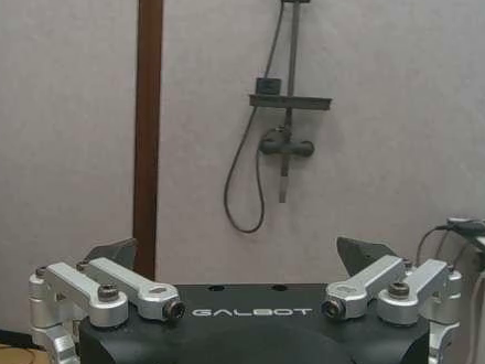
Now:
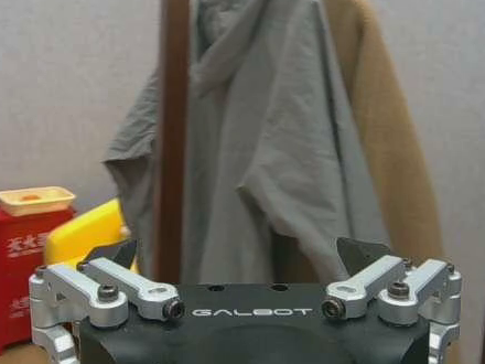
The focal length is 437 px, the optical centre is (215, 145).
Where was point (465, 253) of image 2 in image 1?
[278, 241]
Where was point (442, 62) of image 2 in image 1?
[256, 54]
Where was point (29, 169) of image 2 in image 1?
out of view
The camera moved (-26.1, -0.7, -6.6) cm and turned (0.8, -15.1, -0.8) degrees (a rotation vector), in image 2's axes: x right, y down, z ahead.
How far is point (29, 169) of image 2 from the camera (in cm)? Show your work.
Same point in image 1: out of view, so can't triangulate
Depth ≈ 203.7 cm
